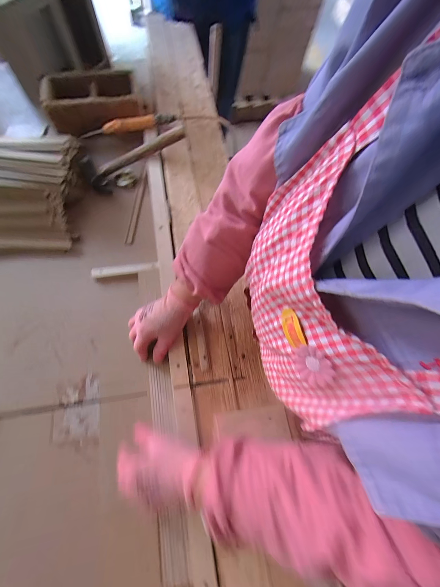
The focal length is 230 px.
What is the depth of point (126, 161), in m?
0.562
